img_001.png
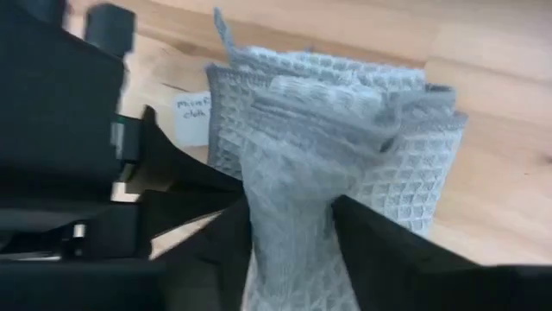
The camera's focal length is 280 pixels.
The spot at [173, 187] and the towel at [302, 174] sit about 3.0 in from each other.
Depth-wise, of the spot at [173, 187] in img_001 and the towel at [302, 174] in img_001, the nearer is the towel at [302, 174] in img_001.
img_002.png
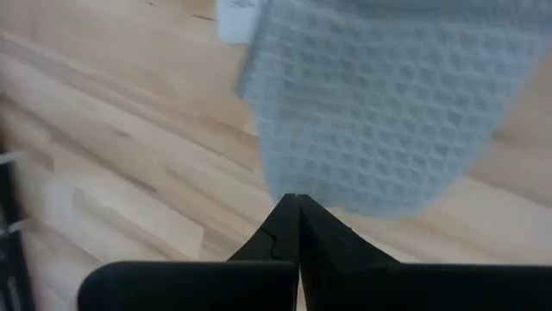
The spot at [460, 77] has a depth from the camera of 5.4 in.
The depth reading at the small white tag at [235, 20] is 7.2 in.
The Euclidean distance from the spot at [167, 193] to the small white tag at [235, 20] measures 6.5 in.
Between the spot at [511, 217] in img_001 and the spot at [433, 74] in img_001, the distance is 3.1 in.
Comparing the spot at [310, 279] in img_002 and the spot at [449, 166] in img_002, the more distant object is the spot at [449, 166] in img_002.
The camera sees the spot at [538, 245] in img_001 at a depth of 5.1 in.
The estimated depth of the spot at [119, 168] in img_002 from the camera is 11.1 in.
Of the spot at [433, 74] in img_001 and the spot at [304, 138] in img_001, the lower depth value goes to the spot at [304, 138] in img_001.
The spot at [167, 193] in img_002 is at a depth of 10.3 in.
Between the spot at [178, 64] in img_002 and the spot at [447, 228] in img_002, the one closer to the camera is the spot at [447, 228] in img_002.
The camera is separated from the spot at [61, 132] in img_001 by 2.8 in.
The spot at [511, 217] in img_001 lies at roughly 5.2 in from the camera.
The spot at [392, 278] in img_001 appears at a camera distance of 2.6 in.
